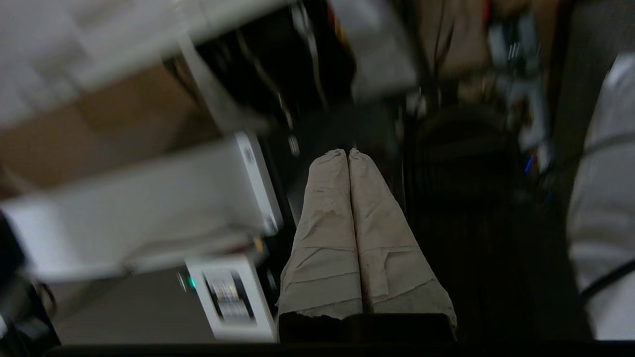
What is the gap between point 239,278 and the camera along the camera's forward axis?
410 millimetres

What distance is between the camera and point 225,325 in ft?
1.458

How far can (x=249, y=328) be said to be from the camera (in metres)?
0.429

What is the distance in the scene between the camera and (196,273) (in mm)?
435

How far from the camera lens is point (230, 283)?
0.418 m

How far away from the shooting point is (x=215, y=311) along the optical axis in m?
0.444

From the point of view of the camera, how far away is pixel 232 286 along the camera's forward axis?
41.8 cm
